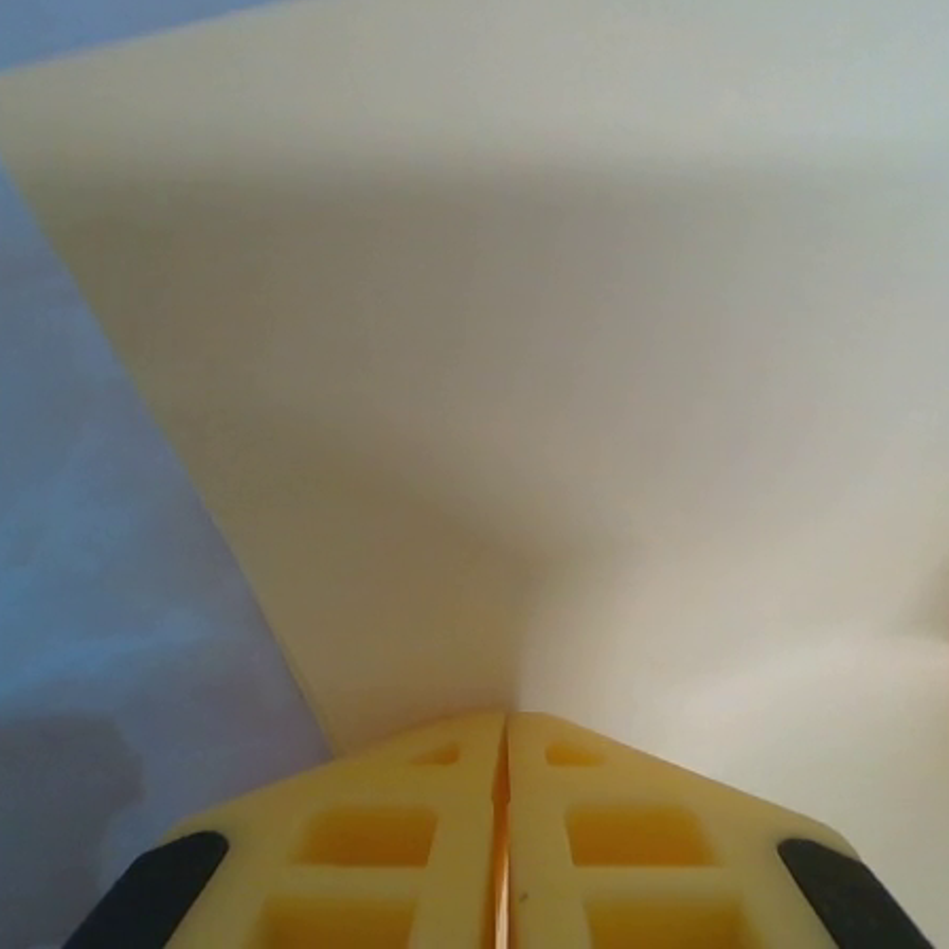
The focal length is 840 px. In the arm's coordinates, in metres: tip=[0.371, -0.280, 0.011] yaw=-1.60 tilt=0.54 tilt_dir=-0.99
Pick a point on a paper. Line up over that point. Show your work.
Paper: at (560, 293)
Going straight down, the gripper lands at: (504, 751)
Error right in the picture ≈ 0.006 m
Error up in the picture ≈ 0.051 m
Picture right, in the arm's axes = (cos(yaw), sin(yaw)) = (cos(-1.60), sin(-1.60)) = (-0.029, -1.000)
Picture up, in the arm's axes = (-sin(yaw), cos(yaw)) = (1.000, -0.029)
Move = error right × picture right + error up × picture up = 0.006 × (-0.029, -1.000) + 0.051 × (1.000, -0.029) = (0.051, -0.007) m
Goal = tip + move = (0.371, -0.280) + (0.051, -0.007) = (0.422, -0.287) m
Distance to move = √(0.051² + (-0.007)²) = 0.051 m
Lined up before the move (within 0.02 m)? 0.051 ≥ 0.02, so no
